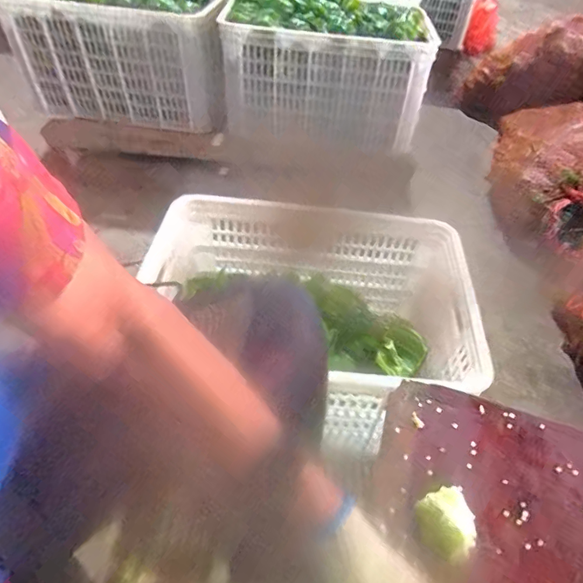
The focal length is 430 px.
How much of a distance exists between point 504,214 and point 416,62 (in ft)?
1.740

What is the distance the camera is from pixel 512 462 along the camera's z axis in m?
0.422

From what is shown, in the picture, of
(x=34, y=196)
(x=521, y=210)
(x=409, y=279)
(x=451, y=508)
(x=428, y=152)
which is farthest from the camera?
(x=428, y=152)

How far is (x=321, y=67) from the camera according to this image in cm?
100.3

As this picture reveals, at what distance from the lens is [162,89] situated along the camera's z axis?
1094 millimetres

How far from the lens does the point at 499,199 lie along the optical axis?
125.4 cm

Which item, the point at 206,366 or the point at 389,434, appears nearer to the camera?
the point at 206,366

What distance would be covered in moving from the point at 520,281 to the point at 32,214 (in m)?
1.129

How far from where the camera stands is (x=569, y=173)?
3.451ft

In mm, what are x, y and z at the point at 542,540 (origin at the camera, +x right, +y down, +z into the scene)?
(224, 222, 377)

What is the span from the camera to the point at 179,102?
1.107 m

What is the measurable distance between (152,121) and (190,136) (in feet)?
0.335

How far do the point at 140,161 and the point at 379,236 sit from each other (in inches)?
29.40

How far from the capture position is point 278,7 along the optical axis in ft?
3.310

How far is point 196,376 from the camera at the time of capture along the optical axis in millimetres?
319

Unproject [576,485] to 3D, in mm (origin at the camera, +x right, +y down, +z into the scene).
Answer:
(278, 189, 409)

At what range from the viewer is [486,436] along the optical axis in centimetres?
43.7

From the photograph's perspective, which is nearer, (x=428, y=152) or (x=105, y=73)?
(x=105, y=73)

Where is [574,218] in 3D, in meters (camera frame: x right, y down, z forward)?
(0.699, -0.180, 1.018)

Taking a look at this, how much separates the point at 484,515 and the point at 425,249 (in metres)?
0.512

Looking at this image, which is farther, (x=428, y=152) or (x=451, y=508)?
(x=428, y=152)

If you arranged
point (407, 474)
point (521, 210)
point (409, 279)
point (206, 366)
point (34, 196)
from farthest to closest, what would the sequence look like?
point (521, 210) → point (409, 279) → point (407, 474) → point (206, 366) → point (34, 196)

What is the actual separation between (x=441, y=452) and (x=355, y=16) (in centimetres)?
101.4
